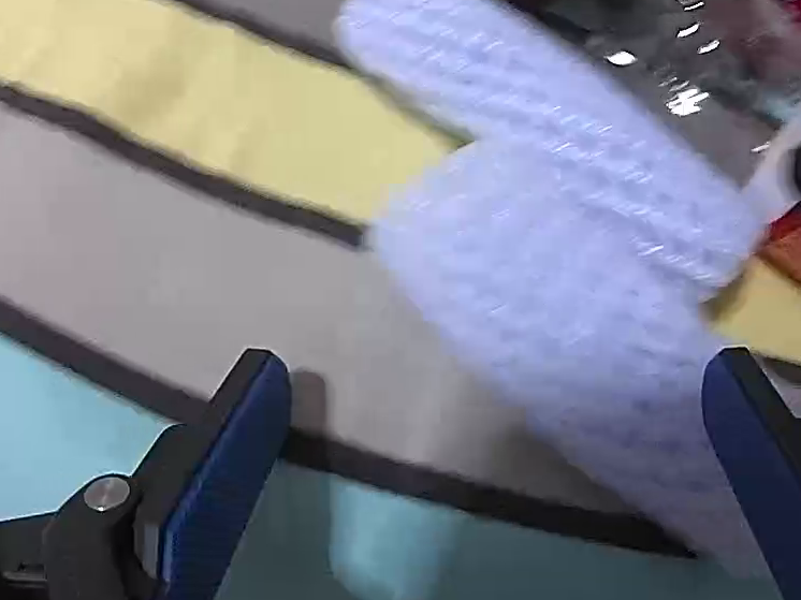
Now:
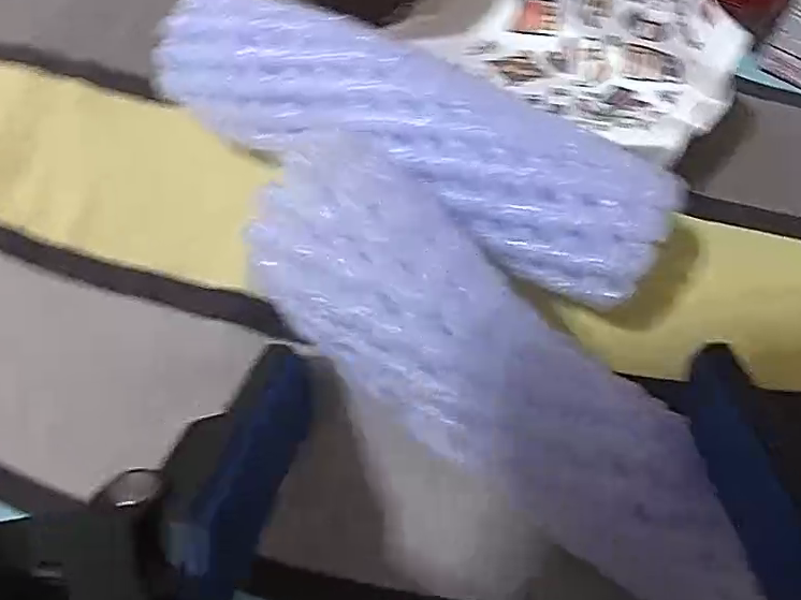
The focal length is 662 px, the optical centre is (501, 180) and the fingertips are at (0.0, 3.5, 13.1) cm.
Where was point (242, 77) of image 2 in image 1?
[420, 46]
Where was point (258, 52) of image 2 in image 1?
[437, 24]
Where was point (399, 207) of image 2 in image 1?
[545, 205]
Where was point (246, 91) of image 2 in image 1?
[422, 61]
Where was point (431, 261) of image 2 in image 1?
[562, 260]
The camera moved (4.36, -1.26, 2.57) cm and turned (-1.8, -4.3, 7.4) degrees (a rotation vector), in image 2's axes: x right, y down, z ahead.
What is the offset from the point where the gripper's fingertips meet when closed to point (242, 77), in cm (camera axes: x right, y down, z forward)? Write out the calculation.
Same point in image 1: (420, 46)
Lens distortion: significant, but it mostly cancels in the depth
Without the rotation = (420, 46) rotated by (1.8, 4.3, -7.4) degrees = (452, 34)
Shift in x = 452 - 242 = 210 px
Pixels from centre = 452 - 501 = -49 px
Depth = (focal length * move right - pixels from centre * move ahead) / shift = (662 * 4.36 - (-49) * 2.57) / 210 = (2886.32 - (-125.93)) / 210 = 3012.25 / 210 = 14.3 cm
Right of the camera ~ -6.0 cm
Down from the camera ~ -2.4 cm
From the fingertips = (right, down, depth) - fingertips = (-6.0, -2.4, 14.3) - (0.0, 3.5, 13.1) = (-6.0, -5.9, 1.2) cm
If I closed now, would that point be between the fingertips? no
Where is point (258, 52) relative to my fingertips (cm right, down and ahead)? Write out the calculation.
Same point in image 1: (437, 24)
Lens distortion: significant, but it mostly cancels in the depth
Without the rotation = (437, 24) rotated by (1.8, 4.3, -7.4) degrees = (466, 9)
Shift in x = 466 - 258 = 208 px
Pixels from centre = 466 - 501 = -35 px
Depth = (focal length * move right - pixels from centre * move ahead) / shift = (662 * 4.36 - (-35) * 2.57) / 208 = (2886.32 - (-89.95)) / 208 = 2976.27 / 208 = 14.3 cm
Right of the camera ~ -5.6 cm
Down from the camera ~ -3.0 cm
From the fingertips = (right, down, depth) - fingertips = (-5.6, -3.0, 14.3) - (0.0, 3.5, 13.1) = (-5.6, -6.5, 1.2) cm
If I closed now, would that point be between the fingertips? no
